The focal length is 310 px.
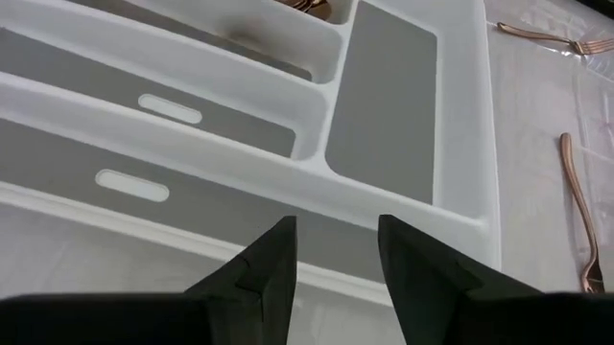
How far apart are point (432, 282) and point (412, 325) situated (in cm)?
1.9

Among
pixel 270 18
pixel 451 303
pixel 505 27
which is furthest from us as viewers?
pixel 505 27

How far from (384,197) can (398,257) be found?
10.6cm

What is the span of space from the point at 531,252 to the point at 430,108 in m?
0.150

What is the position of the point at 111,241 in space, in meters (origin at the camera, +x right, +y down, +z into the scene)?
(-0.112, 0.038, 0.176)

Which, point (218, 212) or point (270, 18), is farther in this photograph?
point (270, 18)

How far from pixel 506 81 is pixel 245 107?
0.962ft

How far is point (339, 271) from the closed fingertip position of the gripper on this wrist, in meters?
0.108

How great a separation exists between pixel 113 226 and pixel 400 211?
6.82 inches

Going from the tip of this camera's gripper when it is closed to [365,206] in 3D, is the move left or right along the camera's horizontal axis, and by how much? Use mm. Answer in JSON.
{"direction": "right", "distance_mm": 27}

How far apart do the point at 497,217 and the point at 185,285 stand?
0.200 metres

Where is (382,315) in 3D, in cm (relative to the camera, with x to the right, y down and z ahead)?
(5.0, 9.4, 20.5)

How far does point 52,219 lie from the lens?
0.563 feet

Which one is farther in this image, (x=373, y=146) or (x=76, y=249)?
(x=373, y=146)

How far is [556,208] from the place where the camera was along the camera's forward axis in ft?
0.946

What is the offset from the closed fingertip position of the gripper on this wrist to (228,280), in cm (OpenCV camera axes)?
(-2.6, 0.3, -4.7)

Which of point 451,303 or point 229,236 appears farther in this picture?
point 229,236

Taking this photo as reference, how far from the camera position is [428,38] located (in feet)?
1.059

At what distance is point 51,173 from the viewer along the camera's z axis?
177mm

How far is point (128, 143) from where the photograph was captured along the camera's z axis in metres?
0.188

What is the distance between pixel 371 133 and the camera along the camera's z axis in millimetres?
255

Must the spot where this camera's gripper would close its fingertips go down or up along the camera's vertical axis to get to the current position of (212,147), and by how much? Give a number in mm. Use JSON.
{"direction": "up", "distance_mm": 34}

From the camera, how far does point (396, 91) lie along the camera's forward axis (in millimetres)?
282

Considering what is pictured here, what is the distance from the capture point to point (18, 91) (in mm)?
164

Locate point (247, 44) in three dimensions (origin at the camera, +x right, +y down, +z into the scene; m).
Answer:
(-0.048, -0.105, 0.250)

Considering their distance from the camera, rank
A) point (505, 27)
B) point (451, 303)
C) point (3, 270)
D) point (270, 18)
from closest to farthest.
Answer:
point (451, 303) → point (3, 270) → point (270, 18) → point (505, 27)

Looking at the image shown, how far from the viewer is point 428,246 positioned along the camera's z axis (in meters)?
0.080
